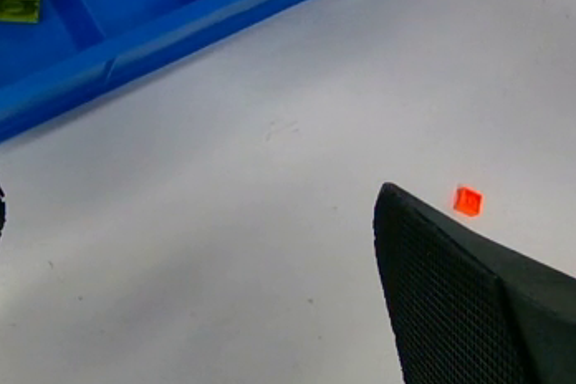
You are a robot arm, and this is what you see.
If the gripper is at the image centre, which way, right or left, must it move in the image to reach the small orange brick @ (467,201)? Right
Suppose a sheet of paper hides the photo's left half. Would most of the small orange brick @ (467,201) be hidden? No
